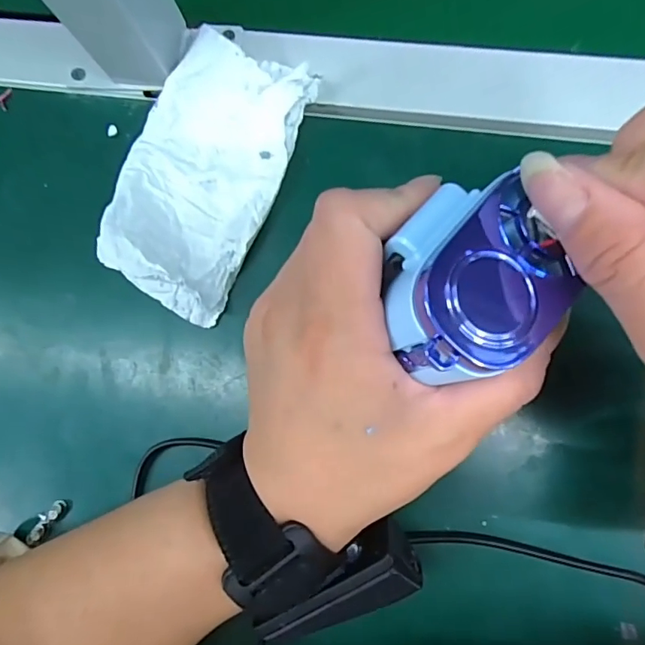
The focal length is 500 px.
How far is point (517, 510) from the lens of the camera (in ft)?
0.78

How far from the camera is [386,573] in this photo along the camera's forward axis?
0.637ft

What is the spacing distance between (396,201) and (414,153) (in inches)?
4.73

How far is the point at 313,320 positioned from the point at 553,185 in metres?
0.07

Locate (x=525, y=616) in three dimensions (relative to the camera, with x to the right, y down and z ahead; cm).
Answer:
(9.4, 13.6, 23.1)

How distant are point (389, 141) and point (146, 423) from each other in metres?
0.28

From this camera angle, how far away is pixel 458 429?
155 millimetres

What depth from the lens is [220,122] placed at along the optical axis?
0.27 m

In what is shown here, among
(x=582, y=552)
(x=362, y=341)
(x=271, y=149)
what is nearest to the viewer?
(x=362, y=341)

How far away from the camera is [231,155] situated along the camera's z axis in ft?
0.87

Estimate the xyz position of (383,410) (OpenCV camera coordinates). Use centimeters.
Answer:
(1.8, 2.6, 14.7)

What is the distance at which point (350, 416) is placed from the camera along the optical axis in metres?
0.15

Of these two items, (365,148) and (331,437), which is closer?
(331,437)

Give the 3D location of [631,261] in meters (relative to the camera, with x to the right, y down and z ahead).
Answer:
(0.070, -0.014, 0.114)

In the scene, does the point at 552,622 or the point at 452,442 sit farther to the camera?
the point at 552,622

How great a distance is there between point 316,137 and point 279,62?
0.05m

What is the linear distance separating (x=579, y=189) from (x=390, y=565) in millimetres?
151

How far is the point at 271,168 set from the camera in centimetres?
26.0

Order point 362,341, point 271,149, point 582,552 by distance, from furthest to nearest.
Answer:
point 271,149, point 582,552, point 362,341

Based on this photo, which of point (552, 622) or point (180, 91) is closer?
point (552, 622)

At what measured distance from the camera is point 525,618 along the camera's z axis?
23.1 cm

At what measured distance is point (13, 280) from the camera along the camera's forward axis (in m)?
0.30

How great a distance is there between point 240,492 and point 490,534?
0.423 feet
